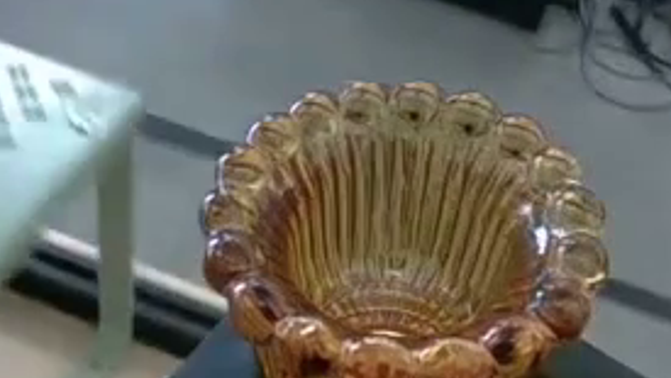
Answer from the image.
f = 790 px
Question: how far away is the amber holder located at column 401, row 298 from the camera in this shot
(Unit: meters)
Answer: 0.094m

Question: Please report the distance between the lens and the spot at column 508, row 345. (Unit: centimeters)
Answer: 7.5cm

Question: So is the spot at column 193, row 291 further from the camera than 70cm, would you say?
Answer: no

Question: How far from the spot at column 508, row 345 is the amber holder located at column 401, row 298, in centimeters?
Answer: 2.1cm

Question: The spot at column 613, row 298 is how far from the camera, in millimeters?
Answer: 1711mm

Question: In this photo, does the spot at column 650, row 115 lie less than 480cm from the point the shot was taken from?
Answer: yes

